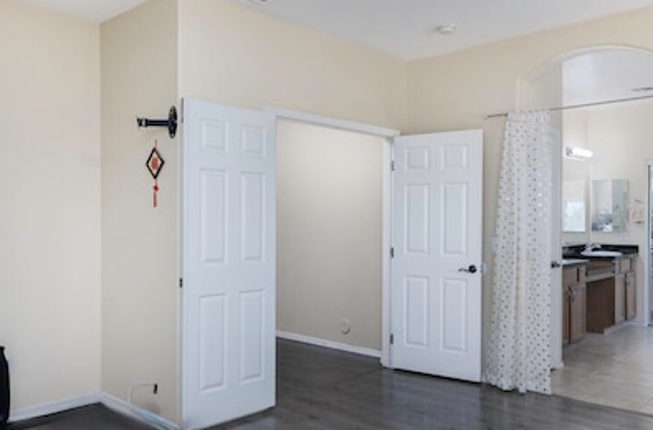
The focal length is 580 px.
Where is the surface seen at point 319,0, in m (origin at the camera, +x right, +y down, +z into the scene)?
(-0.05, -1.47, 3.99)

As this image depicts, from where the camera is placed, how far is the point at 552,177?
567 centimetres

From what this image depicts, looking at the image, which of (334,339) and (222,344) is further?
(334,339)

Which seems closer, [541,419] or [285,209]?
[541,419]

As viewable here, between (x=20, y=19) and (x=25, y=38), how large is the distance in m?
0.13

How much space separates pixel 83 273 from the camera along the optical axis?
4.19m

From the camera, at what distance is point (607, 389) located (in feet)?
16.1

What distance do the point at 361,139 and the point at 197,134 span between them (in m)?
2.59

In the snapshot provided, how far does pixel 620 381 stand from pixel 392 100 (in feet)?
10.2

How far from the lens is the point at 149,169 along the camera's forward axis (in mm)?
3854

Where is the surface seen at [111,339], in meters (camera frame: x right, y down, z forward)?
(-1.60, 0.93, 4.20)

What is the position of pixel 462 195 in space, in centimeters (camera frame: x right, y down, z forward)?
(113, -16, 505)

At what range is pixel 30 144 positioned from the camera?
3877 mm

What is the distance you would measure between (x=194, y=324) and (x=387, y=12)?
2589mm

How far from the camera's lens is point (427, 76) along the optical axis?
18.0 ft

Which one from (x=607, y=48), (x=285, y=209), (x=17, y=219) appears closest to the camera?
(x=17, y=219)

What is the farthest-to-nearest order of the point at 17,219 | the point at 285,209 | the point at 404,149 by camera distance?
the point at 285,209 > the point at 404,149 > the point at 17,219

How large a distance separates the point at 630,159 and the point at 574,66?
2.85 meters

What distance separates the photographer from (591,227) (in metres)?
8.48

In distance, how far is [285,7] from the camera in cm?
411

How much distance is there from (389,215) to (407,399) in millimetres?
1688

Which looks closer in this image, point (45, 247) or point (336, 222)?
point (45, 247)

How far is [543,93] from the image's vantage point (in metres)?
5.39
